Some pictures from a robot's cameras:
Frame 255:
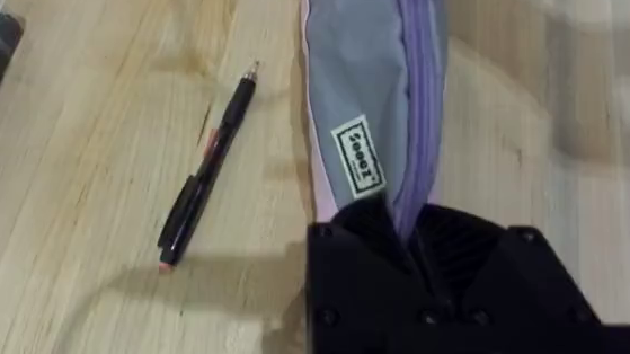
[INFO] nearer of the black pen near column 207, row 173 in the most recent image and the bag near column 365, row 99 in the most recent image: bag
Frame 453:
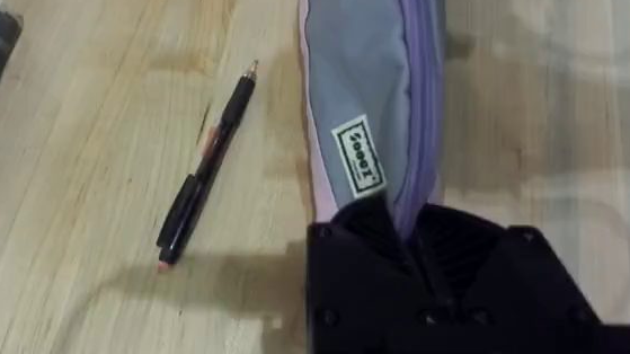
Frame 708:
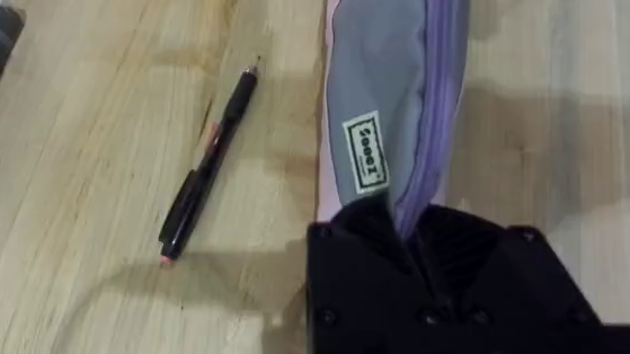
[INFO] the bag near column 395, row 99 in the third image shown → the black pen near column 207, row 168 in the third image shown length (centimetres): 12.1
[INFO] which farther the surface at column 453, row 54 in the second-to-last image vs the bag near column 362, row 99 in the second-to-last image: surface at column 453, row 54 in the second-to-last image
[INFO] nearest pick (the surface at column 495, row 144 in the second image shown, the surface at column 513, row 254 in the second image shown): surface at column 513, row 254 in the second image shown
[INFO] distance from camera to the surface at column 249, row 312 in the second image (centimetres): 23.0
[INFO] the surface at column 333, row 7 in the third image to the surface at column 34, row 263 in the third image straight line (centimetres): 25.4
